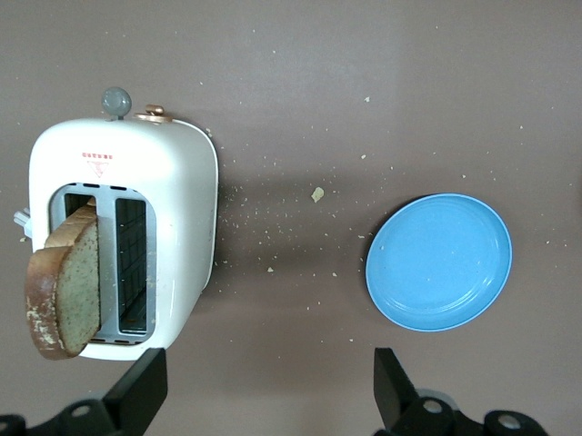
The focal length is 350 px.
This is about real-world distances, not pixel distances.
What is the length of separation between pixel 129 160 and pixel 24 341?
404 millimetres

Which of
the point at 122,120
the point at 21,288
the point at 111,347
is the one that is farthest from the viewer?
the point at 21,288

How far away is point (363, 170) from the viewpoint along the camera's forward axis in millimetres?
453

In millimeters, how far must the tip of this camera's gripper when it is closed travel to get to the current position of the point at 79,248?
194

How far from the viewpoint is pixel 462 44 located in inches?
16.45

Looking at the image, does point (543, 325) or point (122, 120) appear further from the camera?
point (543, 325)

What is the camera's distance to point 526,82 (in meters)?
0.433

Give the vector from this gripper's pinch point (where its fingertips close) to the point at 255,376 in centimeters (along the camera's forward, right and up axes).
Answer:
(36.7, -4.9, -17.2)

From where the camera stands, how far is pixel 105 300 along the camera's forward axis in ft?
1.030

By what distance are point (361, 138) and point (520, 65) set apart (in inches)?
8.33

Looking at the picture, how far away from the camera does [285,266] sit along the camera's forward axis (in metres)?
0.485

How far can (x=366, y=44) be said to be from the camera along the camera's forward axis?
0.414 meters

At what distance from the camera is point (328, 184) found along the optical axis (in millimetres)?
456

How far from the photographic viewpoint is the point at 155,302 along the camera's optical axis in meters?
0.315

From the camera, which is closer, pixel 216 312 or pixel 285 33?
pixel 285 33

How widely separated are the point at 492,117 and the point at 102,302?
487 mm

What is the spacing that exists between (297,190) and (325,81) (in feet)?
0.449

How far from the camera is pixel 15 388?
520mm

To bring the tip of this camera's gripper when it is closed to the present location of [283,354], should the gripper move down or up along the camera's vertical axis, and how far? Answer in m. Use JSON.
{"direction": "down", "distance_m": 0.135}

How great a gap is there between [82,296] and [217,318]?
0.792ft

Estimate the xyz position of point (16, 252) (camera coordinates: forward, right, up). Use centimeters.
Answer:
(46.5, -36.9, -4.0)

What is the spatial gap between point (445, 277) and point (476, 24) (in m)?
0.323

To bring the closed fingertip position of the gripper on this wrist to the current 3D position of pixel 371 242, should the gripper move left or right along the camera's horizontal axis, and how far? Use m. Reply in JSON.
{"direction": "right", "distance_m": 0.116}

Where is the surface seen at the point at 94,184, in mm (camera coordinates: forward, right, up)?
(288, -164, 31)

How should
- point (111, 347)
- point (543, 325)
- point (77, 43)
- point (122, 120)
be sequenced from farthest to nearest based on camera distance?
point (543, 325), point (77, 43), point (111, 347), point (122, 120)

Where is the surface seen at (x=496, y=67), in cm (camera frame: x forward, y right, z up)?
(42.7, 24.7, 18.9)

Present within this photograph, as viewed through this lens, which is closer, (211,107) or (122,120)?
(122,120)
